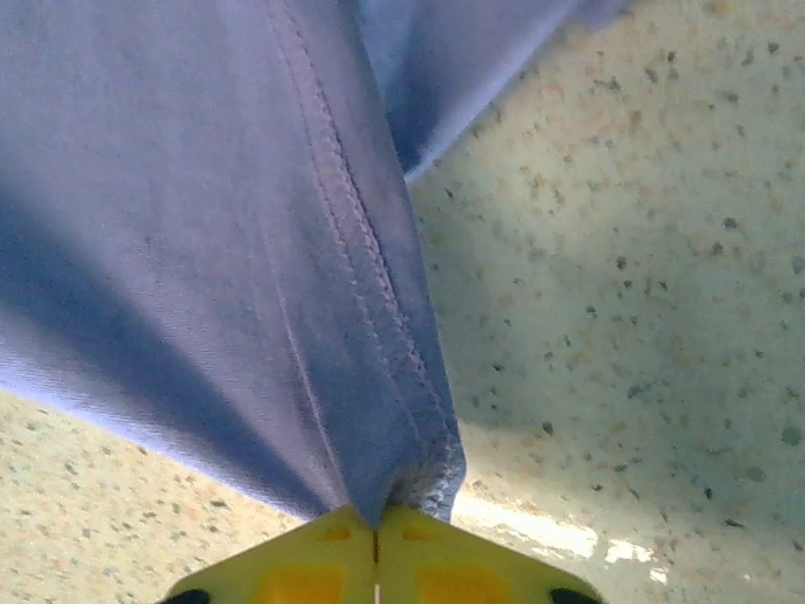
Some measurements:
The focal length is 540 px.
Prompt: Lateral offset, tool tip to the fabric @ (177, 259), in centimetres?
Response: left by 5.3 cm

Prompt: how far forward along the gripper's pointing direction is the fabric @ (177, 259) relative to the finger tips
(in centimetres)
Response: about 6.8 cm

